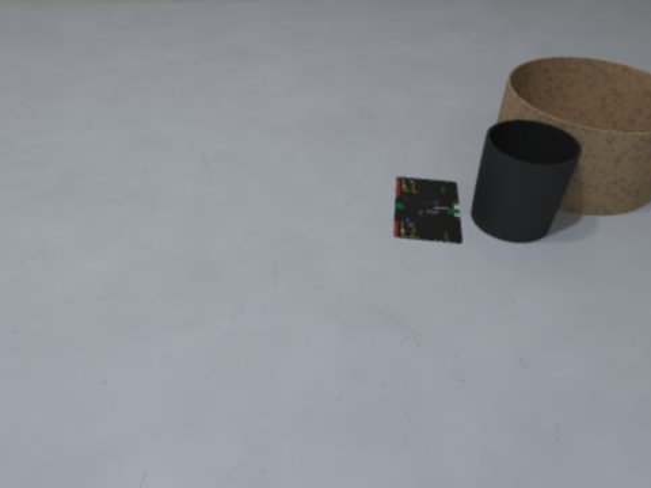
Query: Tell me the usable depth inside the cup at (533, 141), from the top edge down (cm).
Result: 6.5
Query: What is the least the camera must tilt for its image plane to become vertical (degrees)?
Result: 41
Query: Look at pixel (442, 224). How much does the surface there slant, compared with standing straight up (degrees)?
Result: 90
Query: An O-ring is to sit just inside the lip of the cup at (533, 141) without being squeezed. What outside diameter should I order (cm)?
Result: 6.4
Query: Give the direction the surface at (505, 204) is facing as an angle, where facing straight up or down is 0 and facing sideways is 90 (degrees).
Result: 88
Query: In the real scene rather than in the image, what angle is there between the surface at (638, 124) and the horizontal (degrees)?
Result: 90
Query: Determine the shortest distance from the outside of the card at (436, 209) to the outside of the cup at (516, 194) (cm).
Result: 0.9
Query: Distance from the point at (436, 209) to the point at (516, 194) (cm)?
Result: 7.5
